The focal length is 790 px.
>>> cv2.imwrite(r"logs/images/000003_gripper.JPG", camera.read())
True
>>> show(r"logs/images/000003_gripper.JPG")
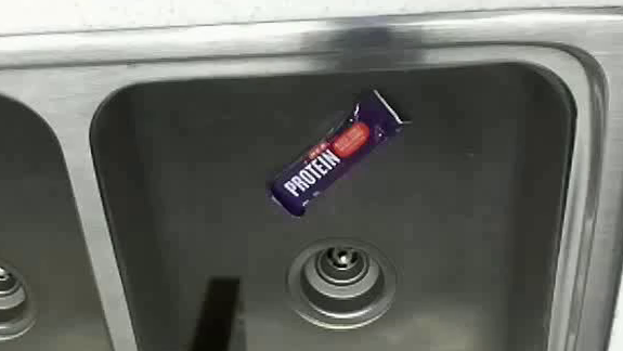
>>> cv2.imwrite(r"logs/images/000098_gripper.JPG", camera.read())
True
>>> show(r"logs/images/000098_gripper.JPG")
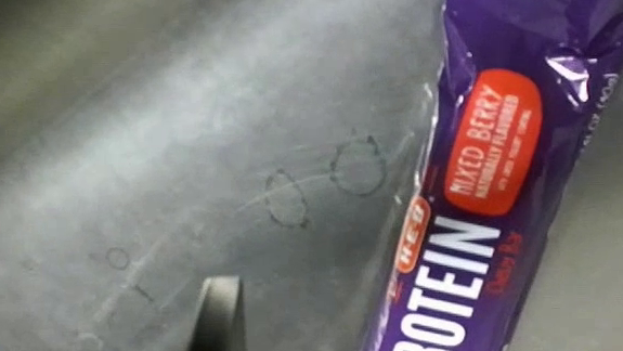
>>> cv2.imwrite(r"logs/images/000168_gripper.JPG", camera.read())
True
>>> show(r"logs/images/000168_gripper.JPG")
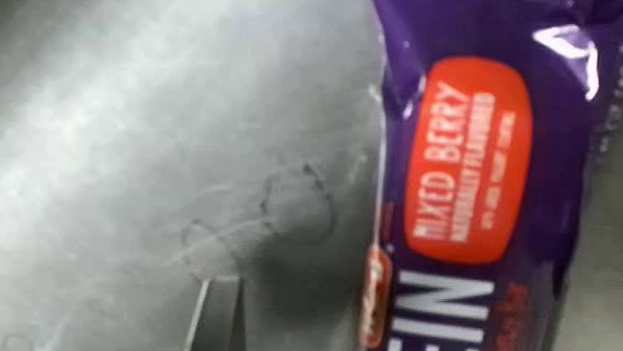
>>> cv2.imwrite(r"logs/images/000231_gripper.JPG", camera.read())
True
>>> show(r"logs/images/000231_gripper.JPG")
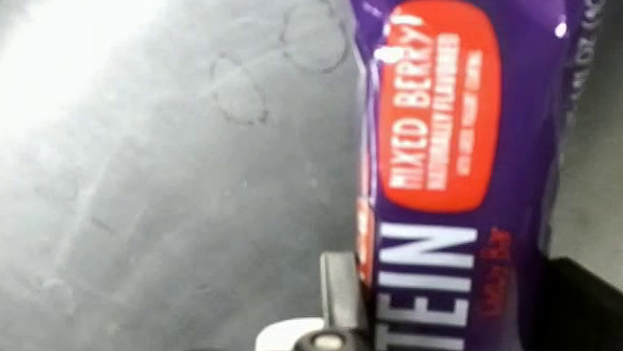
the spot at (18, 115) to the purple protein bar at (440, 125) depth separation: 6.8 centimeters
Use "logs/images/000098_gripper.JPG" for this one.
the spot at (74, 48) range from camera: 21.1 centimeters
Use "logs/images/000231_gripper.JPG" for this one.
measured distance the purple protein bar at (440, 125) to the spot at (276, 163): 7.2 centimeters
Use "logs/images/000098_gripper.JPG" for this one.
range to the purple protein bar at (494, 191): 19.9 centimeters
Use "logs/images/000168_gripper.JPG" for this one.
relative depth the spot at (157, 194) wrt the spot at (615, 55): 3.6 centimeters
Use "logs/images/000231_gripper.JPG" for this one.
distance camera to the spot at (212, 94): 19.0 centimeters
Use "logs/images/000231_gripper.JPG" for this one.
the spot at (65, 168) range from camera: 20.3 centimeters
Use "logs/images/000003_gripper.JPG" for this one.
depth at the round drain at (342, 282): 82.2 centimeters
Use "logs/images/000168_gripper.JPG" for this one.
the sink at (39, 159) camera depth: 16.4 centimeters
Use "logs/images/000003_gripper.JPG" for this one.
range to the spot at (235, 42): 54.2 centimeters
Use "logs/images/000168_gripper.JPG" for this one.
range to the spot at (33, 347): 18.4 centimeters
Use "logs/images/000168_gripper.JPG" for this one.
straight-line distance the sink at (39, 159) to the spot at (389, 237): 7.5 centimeters
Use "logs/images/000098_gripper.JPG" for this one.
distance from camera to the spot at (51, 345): 24.9 centimeters
